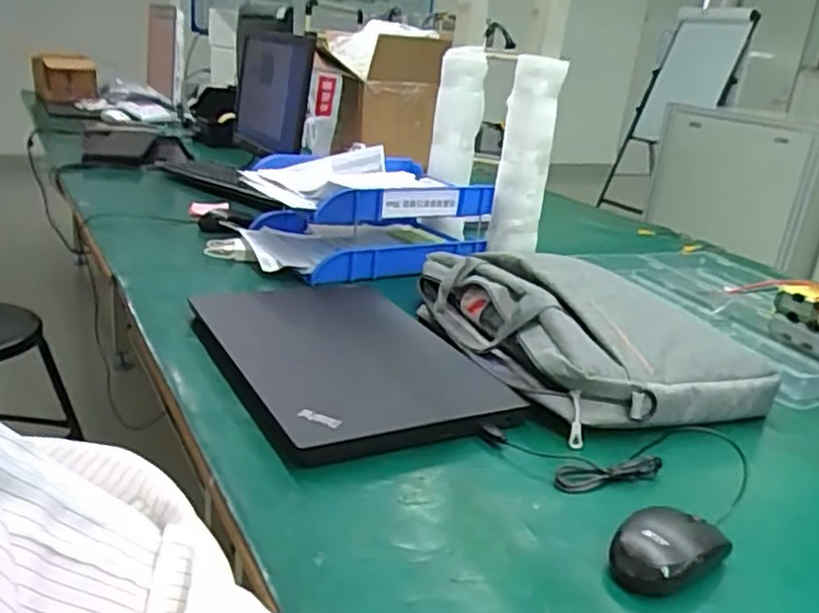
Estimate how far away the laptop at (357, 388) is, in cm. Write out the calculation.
Edge pixels: (189, 300), (525, 409)
Actual span ≈ 39.8 cm
Span in pixels = √((525 - 189)² + (409 - 300)²) = 353 px
Focal length ≈ 700 px
Depth = focal length × actual span / span in pixels = 700 × 39.8 / 353 = 78.9 cm
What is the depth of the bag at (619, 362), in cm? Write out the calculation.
Edge pixels: (430, 254), (758, 418)
Actual span ≈ 45.8 cm
Span in pixels = √((758 - 430)² + (418 - 254)²) = 367 px
Depth = focal length × actual span / span in pixels = 700 × 45.8 / 367 = 87.4 cm
